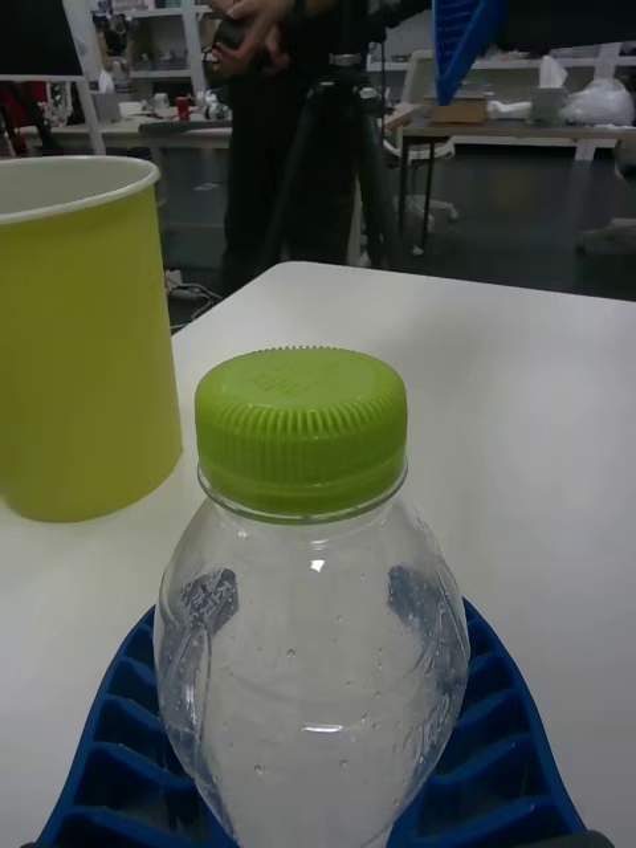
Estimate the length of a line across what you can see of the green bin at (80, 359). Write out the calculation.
Actual size ≈ 28.6 cm
Edge pixels: (91, 157), (91, 518)
Size in pixels = 518 - 157 = 361 px
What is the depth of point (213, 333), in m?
0.670
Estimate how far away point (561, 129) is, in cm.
220.0
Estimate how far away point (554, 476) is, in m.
0.431
